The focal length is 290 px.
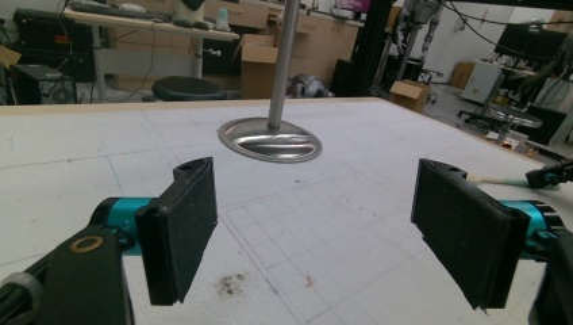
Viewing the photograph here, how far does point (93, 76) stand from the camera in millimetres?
2106

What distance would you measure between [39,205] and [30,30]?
275.0 centimetres

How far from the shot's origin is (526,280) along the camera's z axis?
25.3 cm

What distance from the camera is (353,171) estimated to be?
38.3 cm

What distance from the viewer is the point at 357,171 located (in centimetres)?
38.5

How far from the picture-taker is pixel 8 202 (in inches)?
9.09

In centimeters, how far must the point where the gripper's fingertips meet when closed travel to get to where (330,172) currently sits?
25.8

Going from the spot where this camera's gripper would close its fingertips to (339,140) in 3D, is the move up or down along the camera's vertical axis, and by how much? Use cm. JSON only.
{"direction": "up", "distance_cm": 4.3}

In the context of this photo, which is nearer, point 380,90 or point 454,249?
point 454,249

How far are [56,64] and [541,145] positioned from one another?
4308 mm

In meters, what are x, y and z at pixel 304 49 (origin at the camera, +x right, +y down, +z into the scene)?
(0.191, -1.190, 3.094)

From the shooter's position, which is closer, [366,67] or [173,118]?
[173,118]

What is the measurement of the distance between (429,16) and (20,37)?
3712 mm

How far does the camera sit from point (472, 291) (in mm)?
74

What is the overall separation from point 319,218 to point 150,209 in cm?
22.8

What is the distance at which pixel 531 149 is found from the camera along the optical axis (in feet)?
8.68

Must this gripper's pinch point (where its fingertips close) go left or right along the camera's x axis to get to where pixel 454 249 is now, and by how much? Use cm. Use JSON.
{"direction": "right", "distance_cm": 3.8}

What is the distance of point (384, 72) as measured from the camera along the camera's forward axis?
146.31 inches

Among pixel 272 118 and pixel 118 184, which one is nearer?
pixel 118 184

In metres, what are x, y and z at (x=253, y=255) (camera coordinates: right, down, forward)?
(-0.026, 0.072, 0.226)

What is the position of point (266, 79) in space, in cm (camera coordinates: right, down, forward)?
(-16.2, -67.9, 240.5)

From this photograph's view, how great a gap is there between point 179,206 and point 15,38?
3.09 meters

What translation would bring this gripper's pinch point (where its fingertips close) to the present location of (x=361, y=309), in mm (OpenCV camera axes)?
(42, 93, 86)

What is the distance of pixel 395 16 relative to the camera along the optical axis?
135.40 inches

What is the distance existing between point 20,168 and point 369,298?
0.33 metres

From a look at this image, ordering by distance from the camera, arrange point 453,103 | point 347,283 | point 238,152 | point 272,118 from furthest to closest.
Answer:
point 453,103 > point 272,118 > point 238,152 > point 347,283

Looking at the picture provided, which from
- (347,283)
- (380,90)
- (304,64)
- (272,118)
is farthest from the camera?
(380,90)
